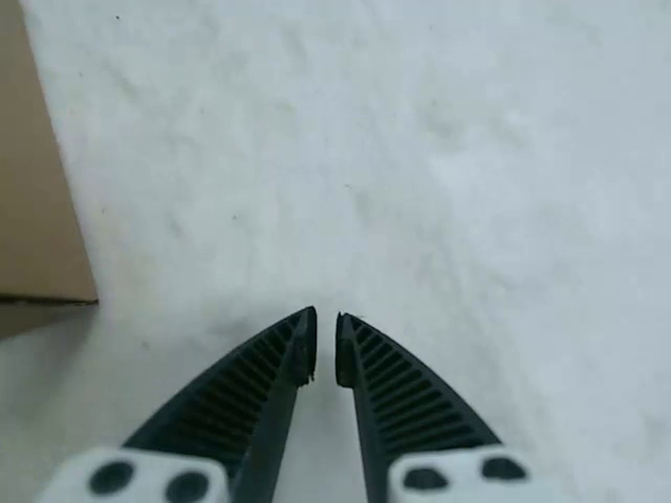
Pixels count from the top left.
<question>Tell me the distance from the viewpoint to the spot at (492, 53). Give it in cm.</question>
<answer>~19.0 centimeters</answer>
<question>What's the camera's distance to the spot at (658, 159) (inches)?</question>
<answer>~7.3 inches</answer>
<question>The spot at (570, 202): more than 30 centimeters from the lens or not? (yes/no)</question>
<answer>no</answer>
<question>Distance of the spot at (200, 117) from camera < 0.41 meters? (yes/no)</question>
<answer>yes</answer>
